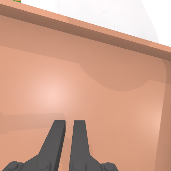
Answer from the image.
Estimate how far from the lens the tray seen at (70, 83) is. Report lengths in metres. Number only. 0.126
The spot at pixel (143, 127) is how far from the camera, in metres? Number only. 0.142
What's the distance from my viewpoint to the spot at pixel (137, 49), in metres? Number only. 0.138
